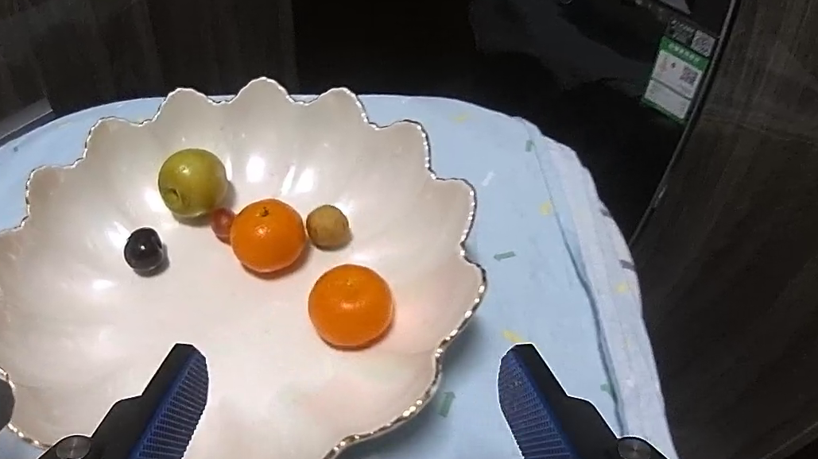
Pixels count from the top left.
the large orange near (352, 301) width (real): 1.8 in
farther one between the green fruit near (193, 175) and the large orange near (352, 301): the green fruit
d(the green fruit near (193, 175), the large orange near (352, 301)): 5.4 in
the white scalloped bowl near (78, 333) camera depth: 10.1 in
